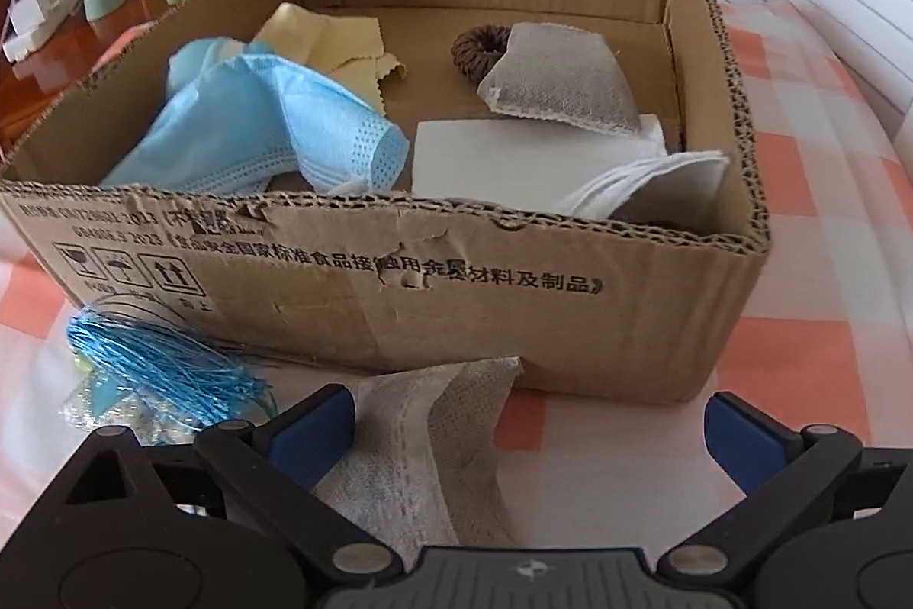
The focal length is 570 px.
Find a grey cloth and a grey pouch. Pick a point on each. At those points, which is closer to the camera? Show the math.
Grey cloth: pixel (429, 434), depth: about 13.0 cm
Grey pouch: pixel (567, 83), depth: about 21.3 cm
Depths: 13.0 < 21.3
Closer to the camera: grey cloth
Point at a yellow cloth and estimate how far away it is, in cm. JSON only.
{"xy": [330, 41], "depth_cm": 27.4}
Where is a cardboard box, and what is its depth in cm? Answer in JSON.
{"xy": [414, 289], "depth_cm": 13.6}
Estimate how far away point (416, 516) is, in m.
0.124
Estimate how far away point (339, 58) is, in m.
0.269
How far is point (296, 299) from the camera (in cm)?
14.8
